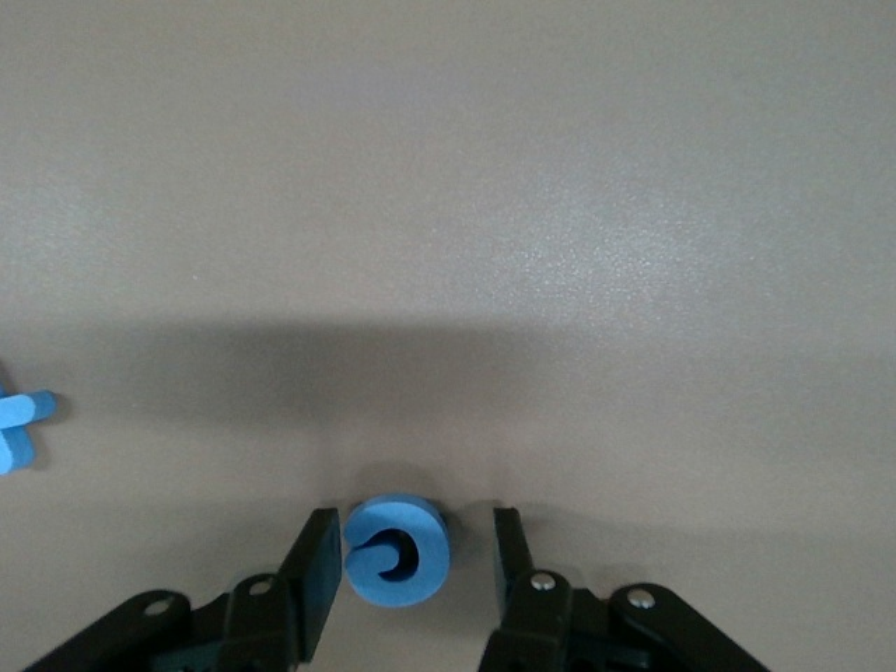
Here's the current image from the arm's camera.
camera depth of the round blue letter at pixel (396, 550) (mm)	155
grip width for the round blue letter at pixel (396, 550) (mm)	30
